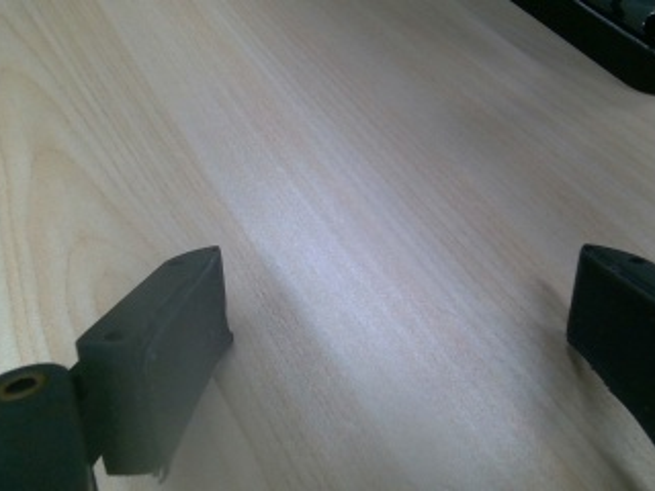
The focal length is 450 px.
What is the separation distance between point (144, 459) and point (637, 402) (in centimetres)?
7.7

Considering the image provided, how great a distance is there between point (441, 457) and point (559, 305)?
4.5 centimetres

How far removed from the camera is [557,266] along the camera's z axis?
10.7 centimetres

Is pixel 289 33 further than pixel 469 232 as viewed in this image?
Yes

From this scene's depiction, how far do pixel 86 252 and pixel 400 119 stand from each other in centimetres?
9.4

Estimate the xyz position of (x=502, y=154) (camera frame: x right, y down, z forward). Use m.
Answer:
(0.051, -0.026, 0.125)

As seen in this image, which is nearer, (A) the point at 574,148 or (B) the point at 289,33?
(A) the point at 574,148

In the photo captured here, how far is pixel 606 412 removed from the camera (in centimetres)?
9.0

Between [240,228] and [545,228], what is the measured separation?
0.08m

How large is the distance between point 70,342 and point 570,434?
113mm

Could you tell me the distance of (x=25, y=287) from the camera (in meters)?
0.12

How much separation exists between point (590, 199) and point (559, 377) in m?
0.05

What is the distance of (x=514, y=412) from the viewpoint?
0.299 ft

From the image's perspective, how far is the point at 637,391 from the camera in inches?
2.76

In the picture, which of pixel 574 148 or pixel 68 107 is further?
pixel 68 107

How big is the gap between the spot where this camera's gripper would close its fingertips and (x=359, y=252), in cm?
1.0

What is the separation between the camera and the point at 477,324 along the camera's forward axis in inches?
3.99

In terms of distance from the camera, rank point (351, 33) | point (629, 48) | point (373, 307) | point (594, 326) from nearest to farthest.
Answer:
1. point (594, 326)
2. point (373, 307)
3. point (629, 48)
4. point (351, 33)

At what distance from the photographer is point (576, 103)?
0.433 ft

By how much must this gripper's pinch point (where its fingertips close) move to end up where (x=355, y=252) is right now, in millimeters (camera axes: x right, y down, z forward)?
(-9, -5, 2)

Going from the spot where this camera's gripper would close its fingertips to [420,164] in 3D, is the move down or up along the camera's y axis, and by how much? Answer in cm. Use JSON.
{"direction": "up", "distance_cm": 2.9}

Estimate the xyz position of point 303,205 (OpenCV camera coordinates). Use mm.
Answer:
(-6, -11, 121)

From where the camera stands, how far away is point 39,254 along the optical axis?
12.0 centimetres

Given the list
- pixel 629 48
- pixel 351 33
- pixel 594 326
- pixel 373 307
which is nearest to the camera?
pixel 594 326

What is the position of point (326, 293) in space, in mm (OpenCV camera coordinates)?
(0, 12, 108)

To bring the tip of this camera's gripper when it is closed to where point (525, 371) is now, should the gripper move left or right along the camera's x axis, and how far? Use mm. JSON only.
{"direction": "right", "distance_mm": 27}

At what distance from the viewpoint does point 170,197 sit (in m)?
0.13
